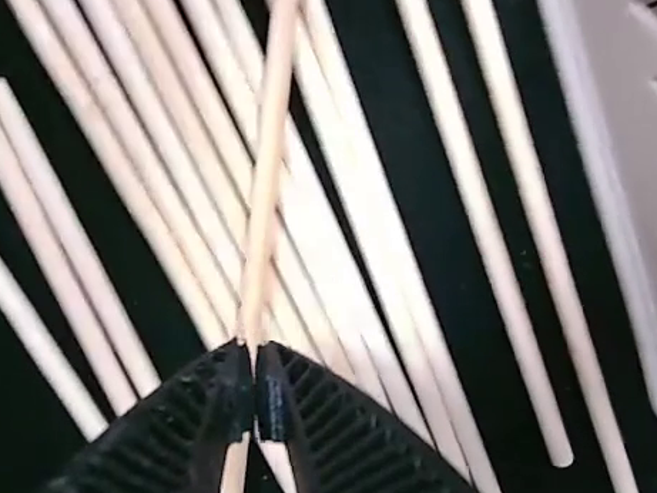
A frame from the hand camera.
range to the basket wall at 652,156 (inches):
5.6
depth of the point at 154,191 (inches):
5.9
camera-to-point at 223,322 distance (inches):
6.2
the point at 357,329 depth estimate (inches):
6.4
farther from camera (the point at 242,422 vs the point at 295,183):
point at 295,183
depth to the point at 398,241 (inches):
6.3
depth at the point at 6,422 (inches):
6.0
